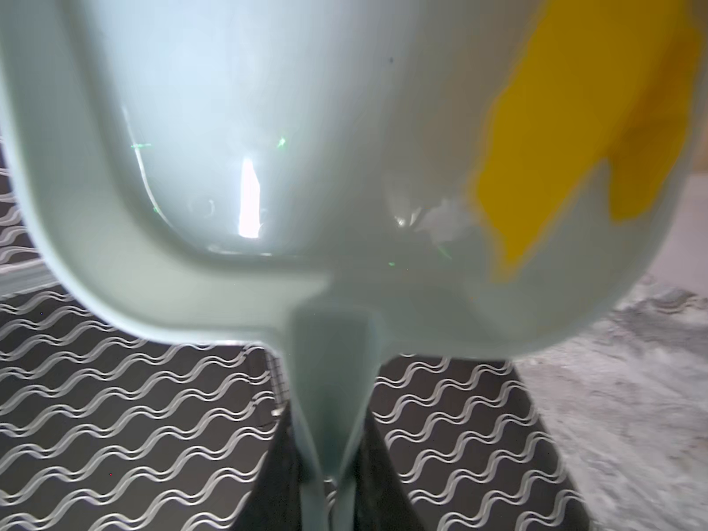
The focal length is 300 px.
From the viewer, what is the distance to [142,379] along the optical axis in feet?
1.62

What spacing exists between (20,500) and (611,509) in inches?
31.91

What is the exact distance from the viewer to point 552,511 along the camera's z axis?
52.0cm

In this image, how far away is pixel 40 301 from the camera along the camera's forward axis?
518 mm

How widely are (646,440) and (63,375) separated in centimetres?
82.0

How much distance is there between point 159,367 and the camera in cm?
50.5

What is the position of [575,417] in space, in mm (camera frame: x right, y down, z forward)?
(302, 194, 443)

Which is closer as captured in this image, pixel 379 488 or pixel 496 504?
pixel 379 488

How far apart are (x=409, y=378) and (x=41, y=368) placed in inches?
25.10

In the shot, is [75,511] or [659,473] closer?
[659,473]

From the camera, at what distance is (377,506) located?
0.07 m

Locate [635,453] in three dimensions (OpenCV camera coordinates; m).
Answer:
(0.322, 0.201, 0.380)

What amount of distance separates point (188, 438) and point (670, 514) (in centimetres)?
61.8

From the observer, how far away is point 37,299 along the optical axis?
0.52 meters

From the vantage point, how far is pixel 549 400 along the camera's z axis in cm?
47.9

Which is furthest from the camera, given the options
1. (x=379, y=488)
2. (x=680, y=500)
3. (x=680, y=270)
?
(x=680, y=500)

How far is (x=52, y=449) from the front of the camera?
0.43m
